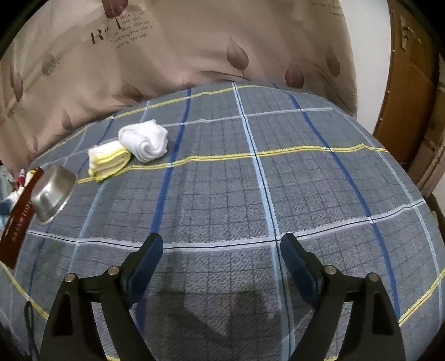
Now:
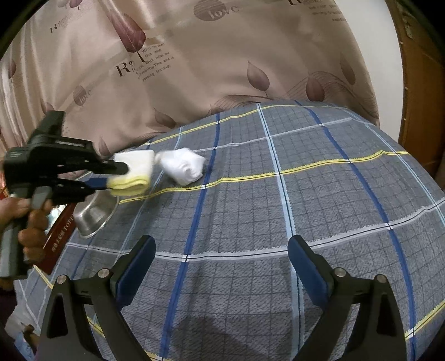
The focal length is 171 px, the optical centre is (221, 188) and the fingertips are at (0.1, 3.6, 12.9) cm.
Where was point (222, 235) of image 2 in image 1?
[192, 222]
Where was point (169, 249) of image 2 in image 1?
[131, 238]
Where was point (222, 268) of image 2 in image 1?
[194, 261]
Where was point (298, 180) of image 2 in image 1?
[276, 164]
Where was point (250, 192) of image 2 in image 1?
[223, 173]
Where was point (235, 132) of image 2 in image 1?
[207, 108]
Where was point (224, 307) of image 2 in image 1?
[202, 309]
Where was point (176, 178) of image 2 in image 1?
[136, 154]
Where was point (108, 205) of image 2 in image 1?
[66, 185]
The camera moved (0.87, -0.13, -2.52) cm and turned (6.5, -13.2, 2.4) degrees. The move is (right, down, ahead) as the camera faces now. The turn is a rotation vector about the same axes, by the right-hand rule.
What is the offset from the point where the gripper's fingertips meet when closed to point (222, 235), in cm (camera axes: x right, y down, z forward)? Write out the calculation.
Match in image 1: (192, 222)
Lens distortion: small
Corrected for the turn = (192, 222) rotated by (-6.5, 13.2, -2.4) degrees = (233, 243)
Disparity in x = 233 − 222 = 11 px
Pixels from centre = 233 − 221 = 12 px
Depth = (focal length × move right − pixels from centre × move ahead) ÷ disparity = (171 × 0.87 − 12 × (-2.52)) ÷ 11 = (148.77 − (-30.24)) ÷ 11 = 179.01 ÷ 11 = 16.3 cm
Right of the camera = (x − centre x) × depth ÷ focal length = (222 − 221) × 16.3 ÷ 171 = 0.1 cm
Down from the camera = (y − centre y) × depth ÷ focal length = (235 − 188) × 16.3 ÷ 171 = 4.5 cm
Offset = (right, down, depth) − fingertips = (0.1, 4.5, 16.3) − (0.1, 3.6, 12.9) = (0.0, 0.9, 3.4) cm
Between the fingers? no
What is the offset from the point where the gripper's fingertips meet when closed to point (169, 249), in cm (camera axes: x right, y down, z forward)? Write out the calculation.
Match in image 1: (131, 238)
Lens distortion: too large to triangulate
Estimated depth ≈ 17.3 cm
Right of the camera ≈ -5.7 cm
Down from the camera ≈ 6.7 cm
Offset = (right, down, depth) − fingertips = (-5.7, 6.7, 17.3) − (0.1, 3.6, 12.9) = (-5.8, 3.1, 4.4) cm
Between the fingers? no
